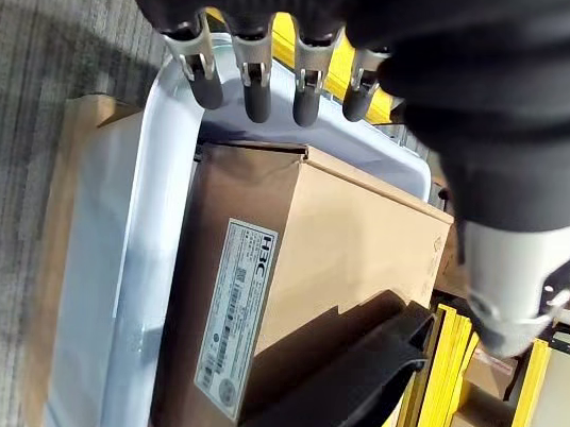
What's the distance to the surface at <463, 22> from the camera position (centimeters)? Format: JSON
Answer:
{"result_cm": 4.4}
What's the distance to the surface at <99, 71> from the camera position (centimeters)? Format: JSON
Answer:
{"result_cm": 50.6}
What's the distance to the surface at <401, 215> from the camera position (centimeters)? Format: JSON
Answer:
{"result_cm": 31.0}
